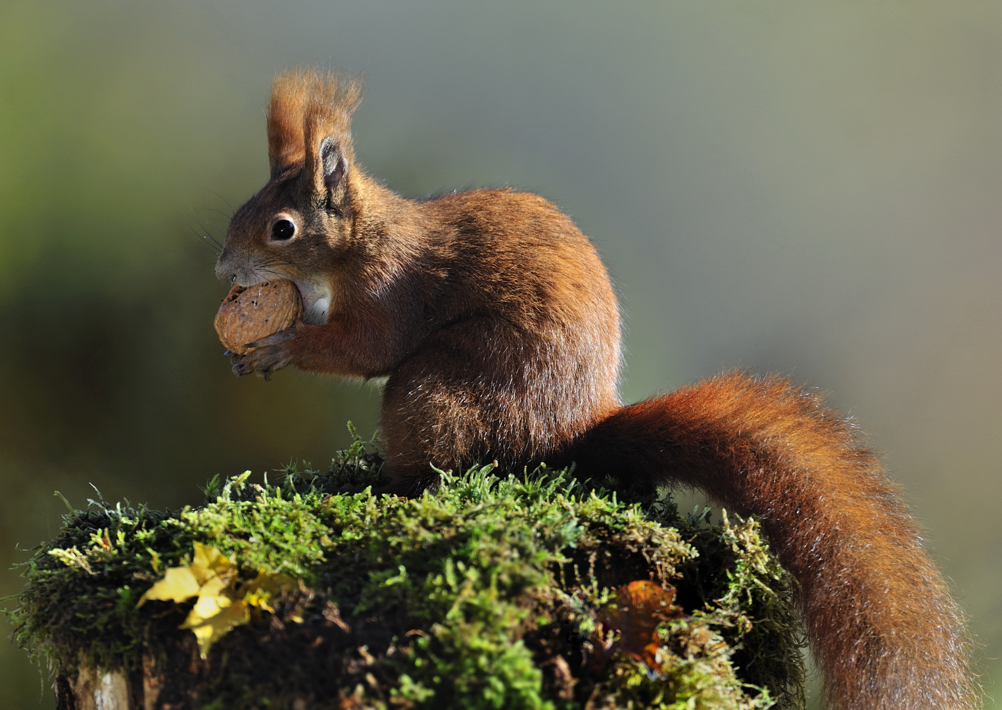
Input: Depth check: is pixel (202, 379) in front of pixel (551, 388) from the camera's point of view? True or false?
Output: false
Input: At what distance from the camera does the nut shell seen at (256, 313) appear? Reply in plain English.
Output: Estimated at 0.414 meters.
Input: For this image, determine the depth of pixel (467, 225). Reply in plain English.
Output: Depth: 0.416 meters.
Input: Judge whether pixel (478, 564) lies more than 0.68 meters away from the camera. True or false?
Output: false
